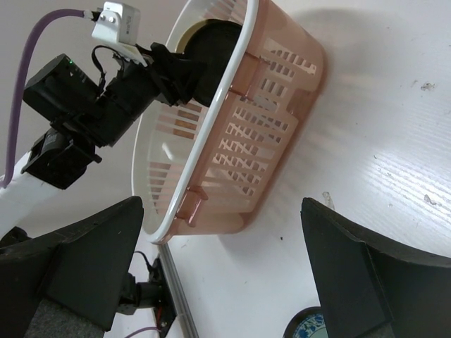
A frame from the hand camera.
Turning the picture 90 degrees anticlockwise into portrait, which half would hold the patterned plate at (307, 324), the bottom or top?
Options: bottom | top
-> top
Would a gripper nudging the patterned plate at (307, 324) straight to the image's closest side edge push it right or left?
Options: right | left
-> right
